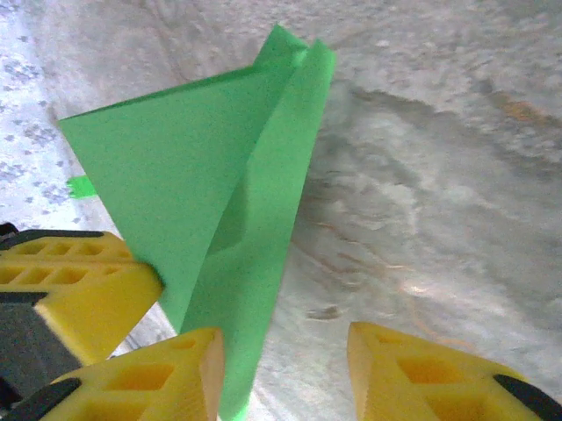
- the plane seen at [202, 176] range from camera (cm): 10.2
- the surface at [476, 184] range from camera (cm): 9.3
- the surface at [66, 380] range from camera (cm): 6.5
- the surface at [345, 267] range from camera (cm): 14.1
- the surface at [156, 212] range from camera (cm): 11.7
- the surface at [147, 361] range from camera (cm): 7.2
